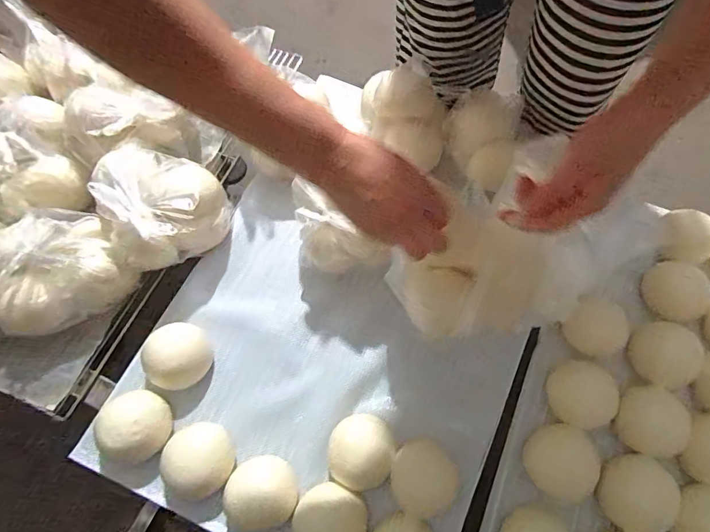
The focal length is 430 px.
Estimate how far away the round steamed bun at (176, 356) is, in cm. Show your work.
Opposite edges: (140, 356), (214, 356)
Actual size ≈ 10.2 cm
Apparent size = 214 - 140 = 74 px
Depth = focal length × actual size / apparent size = 430 × 10.2 / 74 = 59.3 cm
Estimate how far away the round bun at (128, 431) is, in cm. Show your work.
Opposite edges: (92, 425), (173, 425)
Actual size ≈ 10.5 cm
Apparent size = 173 - 92 = 81 px
Depth = focal length × actual size / apparent size = 430 × 10.5 / 81 = 55.7 cm
